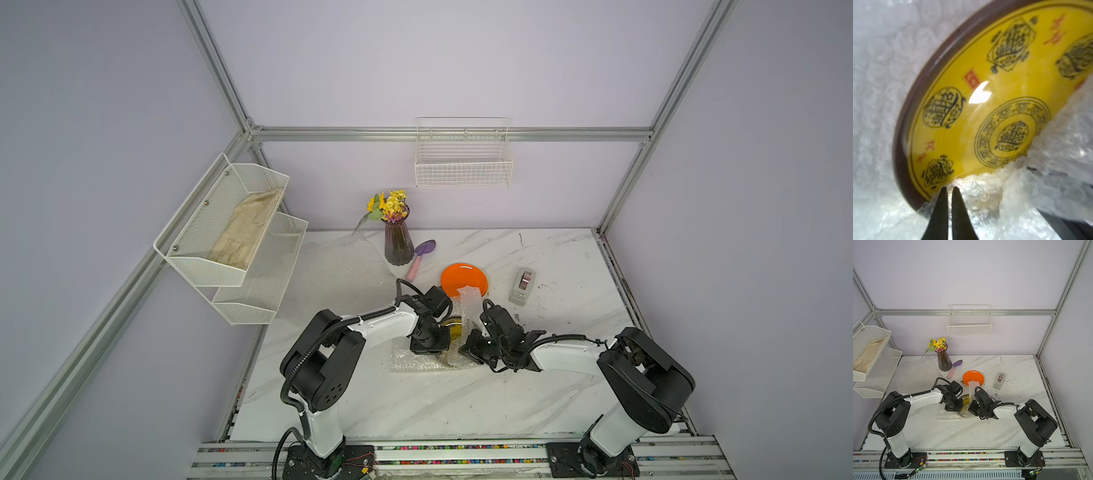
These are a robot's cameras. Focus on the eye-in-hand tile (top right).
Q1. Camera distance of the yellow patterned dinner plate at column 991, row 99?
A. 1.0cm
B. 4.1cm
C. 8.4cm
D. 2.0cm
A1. C.

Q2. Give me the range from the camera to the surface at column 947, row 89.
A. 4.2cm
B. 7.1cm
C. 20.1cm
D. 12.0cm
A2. B.

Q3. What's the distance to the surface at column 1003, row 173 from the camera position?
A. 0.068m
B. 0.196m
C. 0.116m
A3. C.

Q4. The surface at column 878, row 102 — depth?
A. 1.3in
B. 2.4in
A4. B.

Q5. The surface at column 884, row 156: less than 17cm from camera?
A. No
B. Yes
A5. B.

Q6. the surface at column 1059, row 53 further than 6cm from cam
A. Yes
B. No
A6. A.

